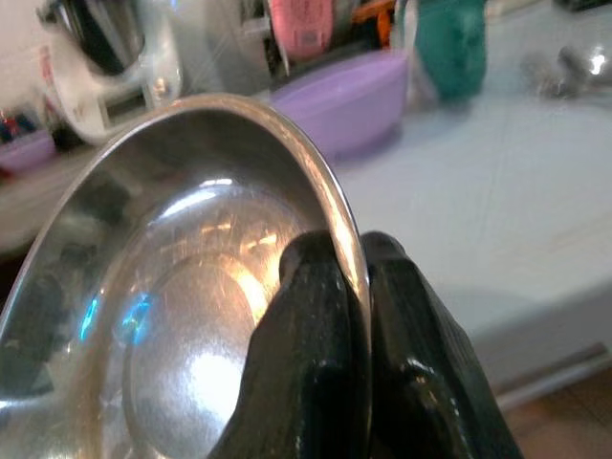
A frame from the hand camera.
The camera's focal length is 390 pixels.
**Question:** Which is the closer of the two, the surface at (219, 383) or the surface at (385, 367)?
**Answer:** It's the surface at (385, 367).

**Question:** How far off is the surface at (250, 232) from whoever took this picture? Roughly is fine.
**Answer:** 5 inches from the camera.

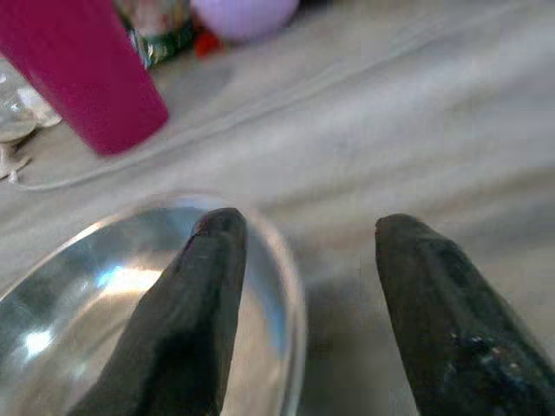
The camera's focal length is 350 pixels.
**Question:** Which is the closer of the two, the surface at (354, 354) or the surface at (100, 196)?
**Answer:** It's the surface at (354, 354).

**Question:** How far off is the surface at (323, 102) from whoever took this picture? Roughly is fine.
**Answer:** 10 inches from the camera.

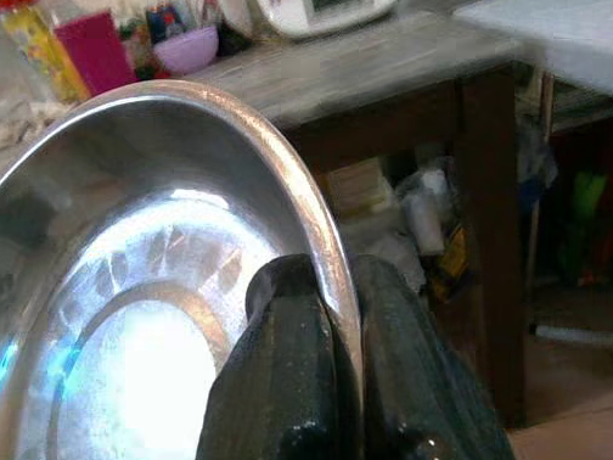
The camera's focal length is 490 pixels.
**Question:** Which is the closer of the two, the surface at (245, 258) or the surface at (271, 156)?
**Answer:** It's the surface at (271, 156).

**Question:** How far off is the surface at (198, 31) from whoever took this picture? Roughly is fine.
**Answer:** 40 inches from the camera.

